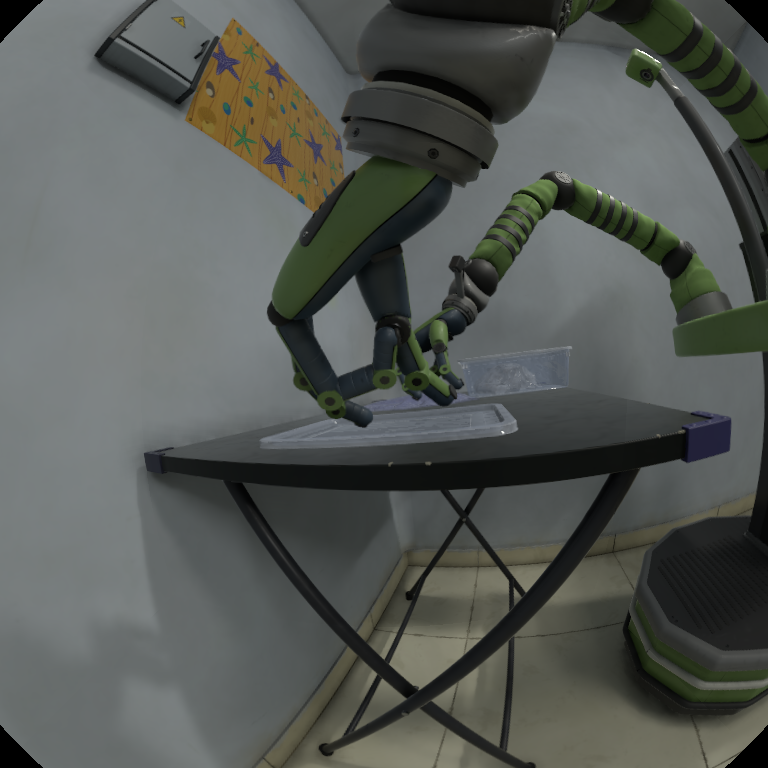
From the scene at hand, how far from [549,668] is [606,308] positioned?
1.19 meters

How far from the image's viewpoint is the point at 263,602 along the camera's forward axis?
17.19 inches

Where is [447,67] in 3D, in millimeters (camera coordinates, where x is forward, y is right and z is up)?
(60, 20, 101)

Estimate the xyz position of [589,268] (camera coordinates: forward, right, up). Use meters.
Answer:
(0.930, 0.773, 0.434)

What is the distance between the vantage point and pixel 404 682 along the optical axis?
27.5cm

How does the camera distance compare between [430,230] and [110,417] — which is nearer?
[110,417]

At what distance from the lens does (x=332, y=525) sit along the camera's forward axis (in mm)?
710

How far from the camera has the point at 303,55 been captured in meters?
0.72

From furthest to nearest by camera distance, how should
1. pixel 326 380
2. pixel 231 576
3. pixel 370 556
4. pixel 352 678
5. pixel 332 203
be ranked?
pixel 370 556 → pixel 352 678 → pixel 231 576 → pixel 326 380 → pixel 332 203

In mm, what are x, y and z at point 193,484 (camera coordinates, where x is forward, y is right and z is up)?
(370, -274, -144)

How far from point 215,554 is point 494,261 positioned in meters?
0.70

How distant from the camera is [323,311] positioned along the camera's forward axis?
801mm

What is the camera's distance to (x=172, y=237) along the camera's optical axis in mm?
357

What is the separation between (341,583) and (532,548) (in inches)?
31.14

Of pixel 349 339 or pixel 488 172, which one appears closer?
pixel 349 339

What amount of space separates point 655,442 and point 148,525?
19.92 inches

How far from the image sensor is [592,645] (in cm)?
50.4

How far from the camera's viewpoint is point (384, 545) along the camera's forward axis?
1.00 meters

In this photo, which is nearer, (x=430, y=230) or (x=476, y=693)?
(x=476, y=693)

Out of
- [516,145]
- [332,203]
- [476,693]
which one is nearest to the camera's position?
[332,203]

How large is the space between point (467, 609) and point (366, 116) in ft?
3.91

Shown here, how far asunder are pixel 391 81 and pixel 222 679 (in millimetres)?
681

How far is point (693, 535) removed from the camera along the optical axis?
49.2 centimetres
